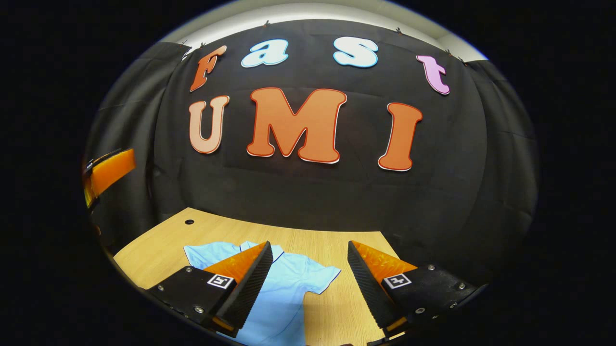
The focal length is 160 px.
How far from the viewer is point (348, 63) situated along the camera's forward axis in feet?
1.575

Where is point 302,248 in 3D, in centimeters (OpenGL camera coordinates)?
(-2.3, -30.6, -52.8)

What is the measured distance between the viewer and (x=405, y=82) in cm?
46.7

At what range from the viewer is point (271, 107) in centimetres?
52.8

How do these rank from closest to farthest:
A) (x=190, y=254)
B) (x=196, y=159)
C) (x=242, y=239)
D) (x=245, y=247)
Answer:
1. (x=190, y=254)
2. (x=245, y=247)
3. (x=242, y=239)
4. (x=196, y=159)

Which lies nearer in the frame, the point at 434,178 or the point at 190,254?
the point at 190,254

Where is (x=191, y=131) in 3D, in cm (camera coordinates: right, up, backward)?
(-59.5, 26.3, -57.7)

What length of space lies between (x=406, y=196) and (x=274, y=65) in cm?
90.4

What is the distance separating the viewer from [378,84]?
486 millimetres

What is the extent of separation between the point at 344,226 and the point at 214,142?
736 mm

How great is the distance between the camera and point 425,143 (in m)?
0.515

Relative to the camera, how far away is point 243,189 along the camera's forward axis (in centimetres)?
64.0

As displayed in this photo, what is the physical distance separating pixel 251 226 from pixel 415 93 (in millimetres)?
1036

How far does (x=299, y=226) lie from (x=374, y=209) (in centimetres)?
34.8

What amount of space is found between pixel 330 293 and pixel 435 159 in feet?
2.380

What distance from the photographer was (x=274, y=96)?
1.695ft

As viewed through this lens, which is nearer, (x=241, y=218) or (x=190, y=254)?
(x=190, y=254)

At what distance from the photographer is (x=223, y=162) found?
0.609 meters

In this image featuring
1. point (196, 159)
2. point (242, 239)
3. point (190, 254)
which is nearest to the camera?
point (190, 254)

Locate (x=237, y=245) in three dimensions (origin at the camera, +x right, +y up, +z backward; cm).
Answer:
(-27.3, -29.6, -49.1)

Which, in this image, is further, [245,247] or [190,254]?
[245,247]

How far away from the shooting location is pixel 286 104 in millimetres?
523

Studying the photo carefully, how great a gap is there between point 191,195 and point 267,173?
0.500 meters
